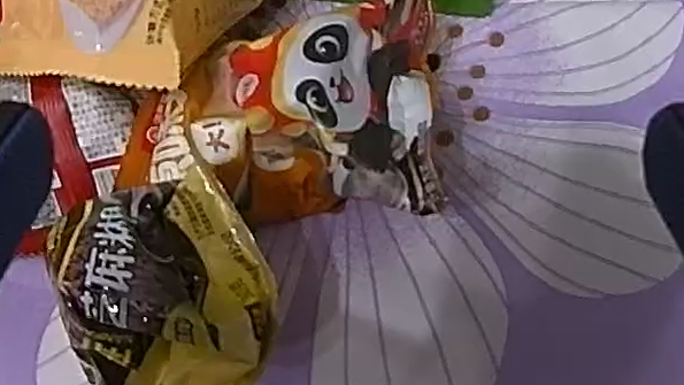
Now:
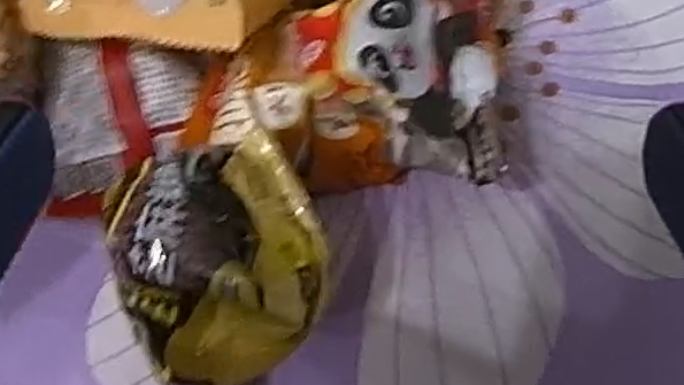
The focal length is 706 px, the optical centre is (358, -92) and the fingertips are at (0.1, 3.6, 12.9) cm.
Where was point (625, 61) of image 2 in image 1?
[555, 83]
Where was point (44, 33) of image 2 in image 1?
out of view
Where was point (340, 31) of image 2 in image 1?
[276, 65]
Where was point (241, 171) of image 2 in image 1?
[186, 210]
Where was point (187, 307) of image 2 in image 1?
[141, 349]
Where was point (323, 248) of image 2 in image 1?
[271, 284]
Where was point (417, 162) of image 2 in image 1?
[358, 194]
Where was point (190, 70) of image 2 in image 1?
[124, 104]
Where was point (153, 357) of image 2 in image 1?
out of view
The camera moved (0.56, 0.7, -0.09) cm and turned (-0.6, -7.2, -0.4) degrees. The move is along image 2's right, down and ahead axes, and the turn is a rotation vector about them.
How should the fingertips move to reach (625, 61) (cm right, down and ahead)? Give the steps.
In image 1: (555, 83)
Lens distortion: too large to triangulate
Depth by eye ≈ 21.9 cm
Right of the camera ≈ 8.9 cm
Down from the camera ≈ 5.1 cm
Offset = (right, down, depth) - fingertips = (8.9, 5.1, 21.9) - (0.1, 3.6, 12.9) = (8.8, 1.5, 9.0) cm
Between the fingers? no
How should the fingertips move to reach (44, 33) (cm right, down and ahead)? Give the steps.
In image 1: out of view, so can't triangulate
Depth by eye ≈ 19.3 cm
Right of the camera ≈ -9.3 cm
Down from the camera ≈ 3.7 cm
Offset = (right, down, depth) - fingertips = (-9.3, 3.7, 19.3) - (0.1, 3.6, 12.9) = (-9.4, 0.1, 6.4) cm
Between the fingers? no
